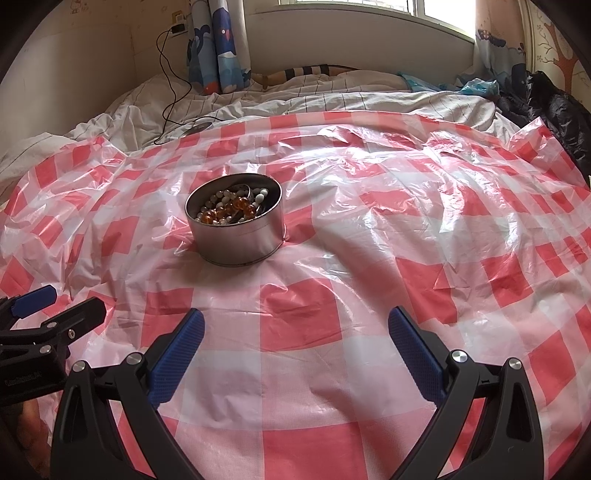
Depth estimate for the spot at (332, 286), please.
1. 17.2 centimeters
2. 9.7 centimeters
1
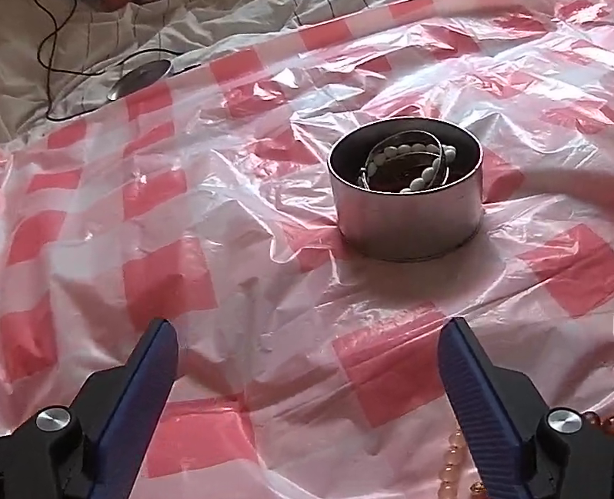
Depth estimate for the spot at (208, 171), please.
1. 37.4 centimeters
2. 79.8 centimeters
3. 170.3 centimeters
1
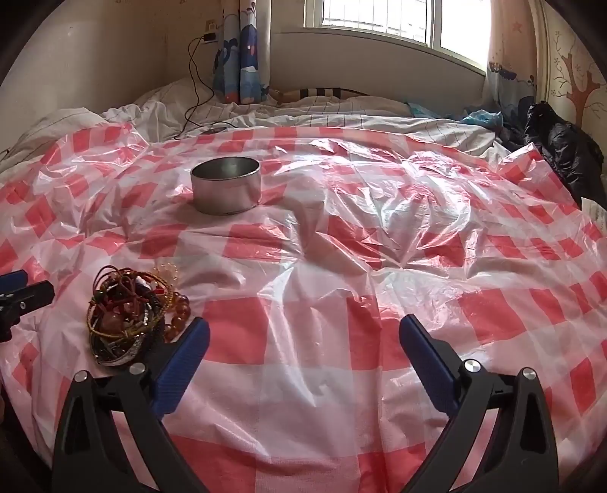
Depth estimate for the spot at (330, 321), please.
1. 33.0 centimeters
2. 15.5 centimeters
2
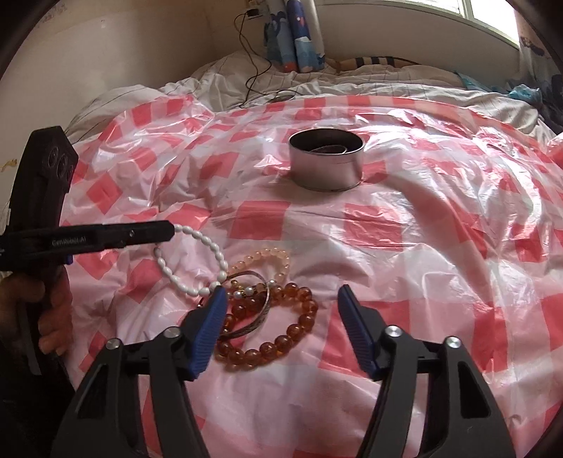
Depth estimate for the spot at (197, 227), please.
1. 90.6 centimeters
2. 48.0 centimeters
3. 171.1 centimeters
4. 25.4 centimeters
4
